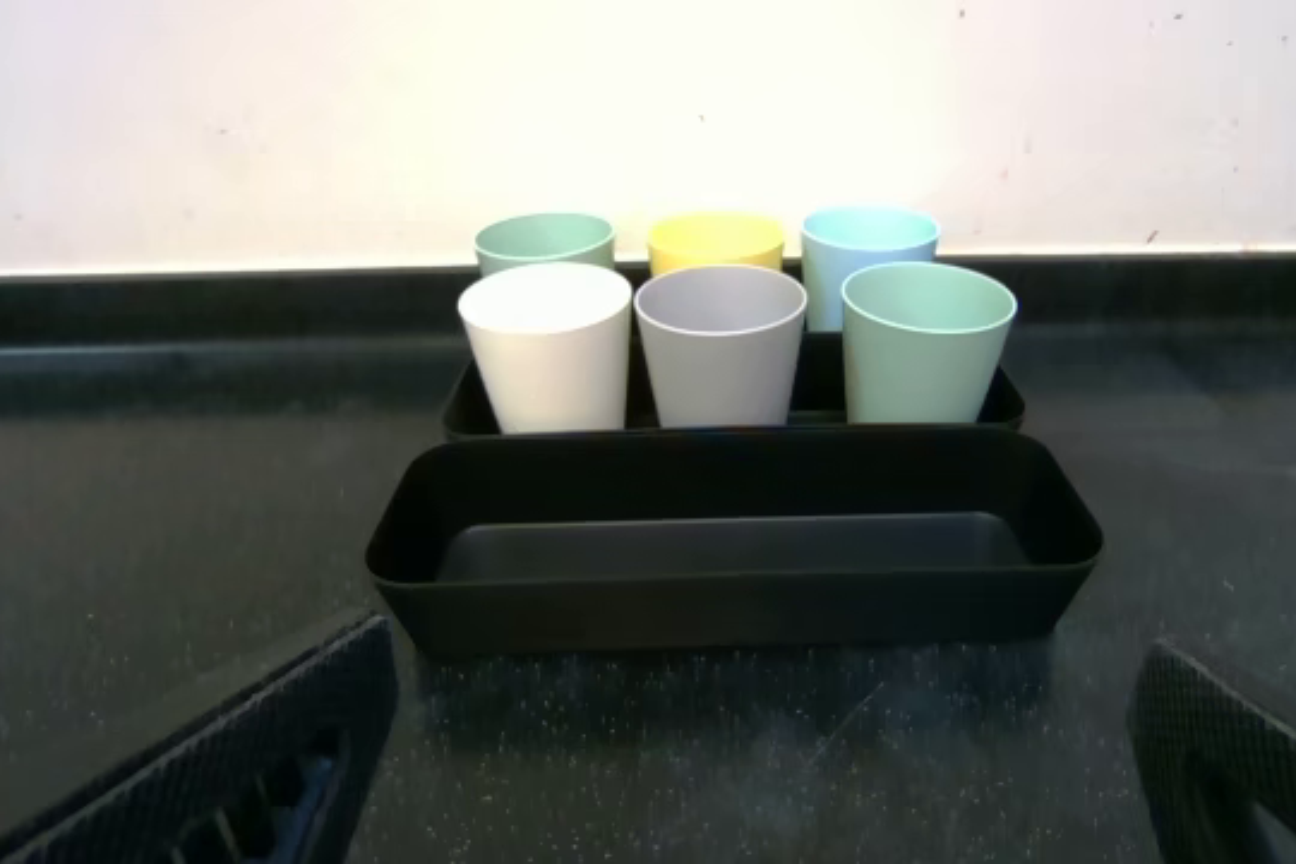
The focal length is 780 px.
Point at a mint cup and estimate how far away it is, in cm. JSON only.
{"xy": [901, 375], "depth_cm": 32.8}
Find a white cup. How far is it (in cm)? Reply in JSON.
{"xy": [555, 296], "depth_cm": 36.9}
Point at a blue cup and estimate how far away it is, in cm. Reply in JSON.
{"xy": [879, 226], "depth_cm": 46.0}
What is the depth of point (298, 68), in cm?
43.8
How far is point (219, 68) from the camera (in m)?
0.44
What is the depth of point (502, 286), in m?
0.36
